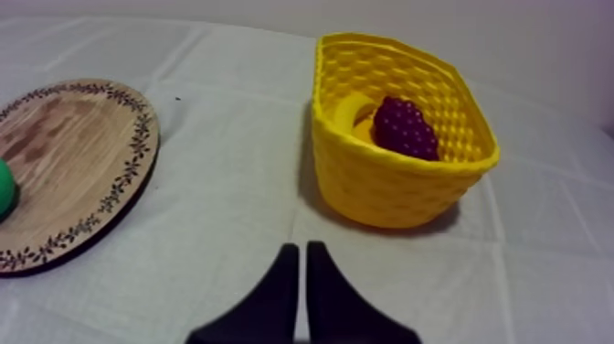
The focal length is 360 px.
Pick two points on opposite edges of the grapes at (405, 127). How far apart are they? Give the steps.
True size: about 7.6 cm
Endpoints: (373, 119), (435, 135)
Size in pixels = sqrt((435 - 373)^2 + (135 - 119)^2) = 64 px
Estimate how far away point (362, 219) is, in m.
0.322
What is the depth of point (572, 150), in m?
0.528
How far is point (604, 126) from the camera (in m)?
0.638
